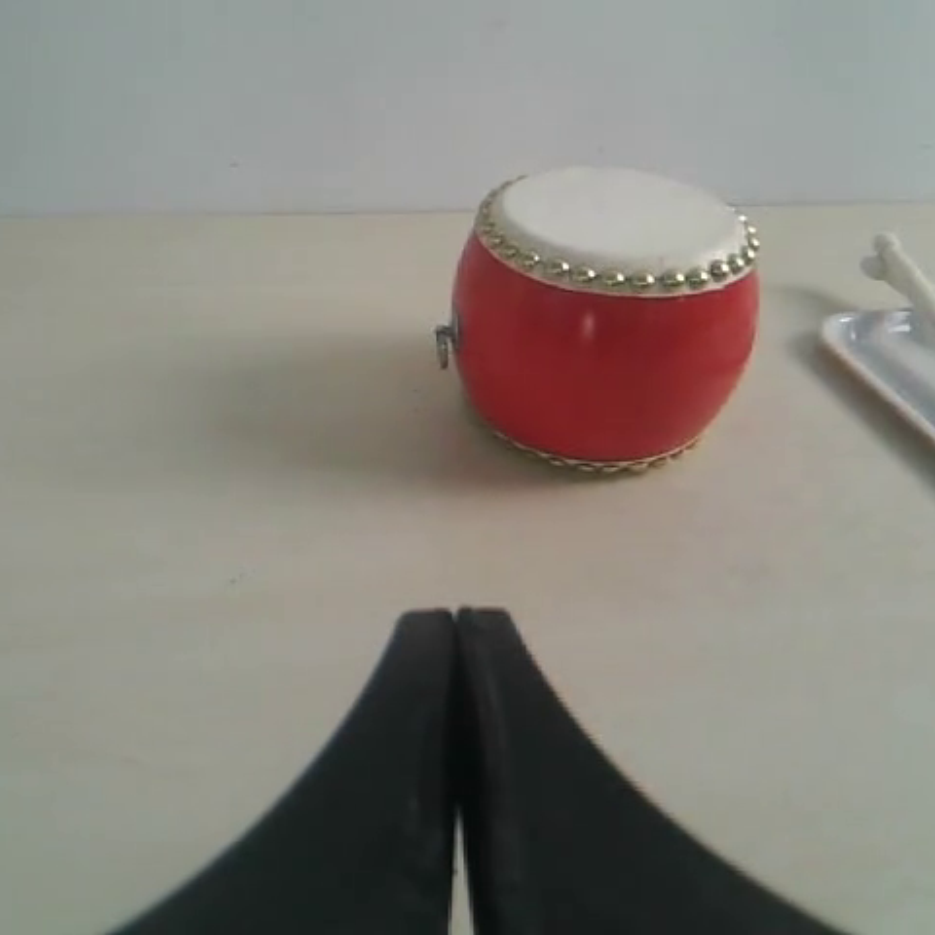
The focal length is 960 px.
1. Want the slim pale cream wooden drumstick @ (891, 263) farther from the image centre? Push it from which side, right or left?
Left.
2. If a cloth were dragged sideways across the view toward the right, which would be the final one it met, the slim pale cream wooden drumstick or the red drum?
The slim pale cream wooden drumstick.
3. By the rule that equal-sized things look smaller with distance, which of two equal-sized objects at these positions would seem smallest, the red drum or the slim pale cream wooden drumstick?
The slim pale cream wooden drumstick.
